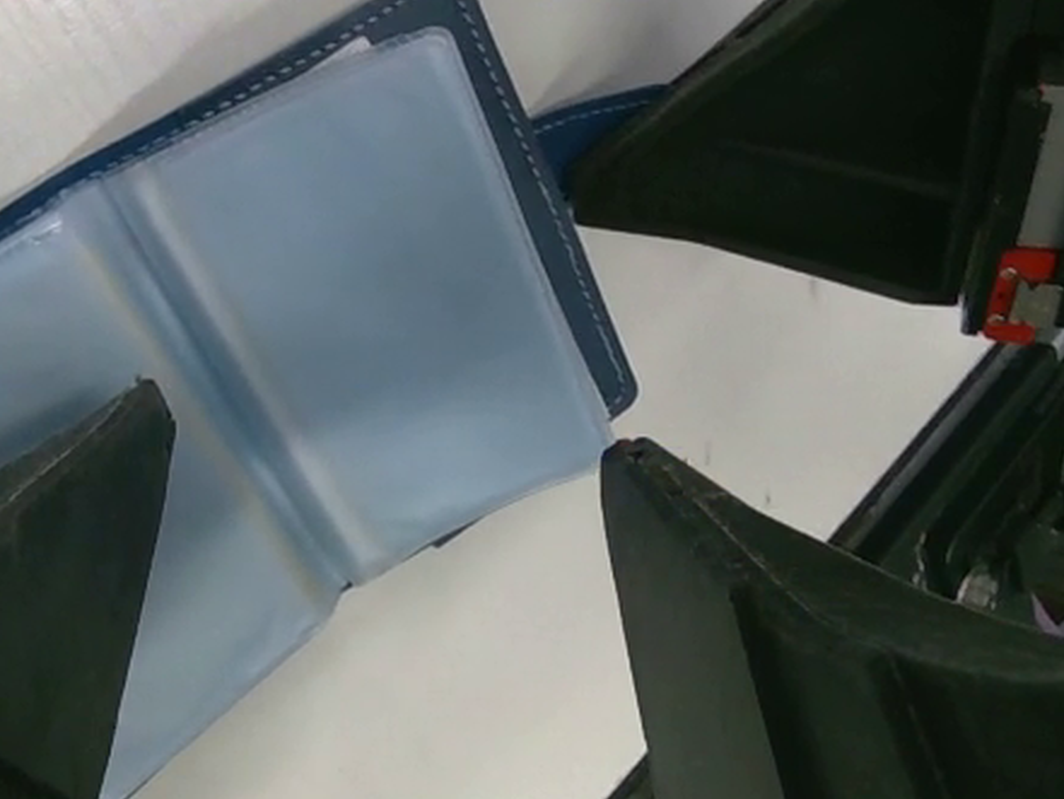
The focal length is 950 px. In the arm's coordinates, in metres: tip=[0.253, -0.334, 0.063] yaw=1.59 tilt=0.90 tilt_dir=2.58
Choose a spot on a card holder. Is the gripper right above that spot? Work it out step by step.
Card holder: pixel (317, 257)
Spot straight below the gripper: (290, 421)
Error right in the picture ~ 0.005 m
Error up in the picture ~ 0.030 m
Picture right, in the arm's axes = (cos(yaw), sin(yaw)) = (cos(1.59), sin(1.59)) = (-0.019, 1.000)
Picture up, in the arm's axes = (-sin(yaw), cos(yaw)) = (-1.000, -0.019)
Move = error right * picture right + error up * picture up = 0.005 * (-0.019, 1.000) + 0.030 * (-1.000, -0.019) = (-0.030, 0.004) m
Goal = tip + move = (0.253, -0.334) + (-0.030, 0.004) = (0.223, -0.330) m
Length of the move = sqrt((-0.030)**2 + 0.004**2) = 0.030 m
Lined up (within 0.02 m)? 0.030 >= 0.02, so no
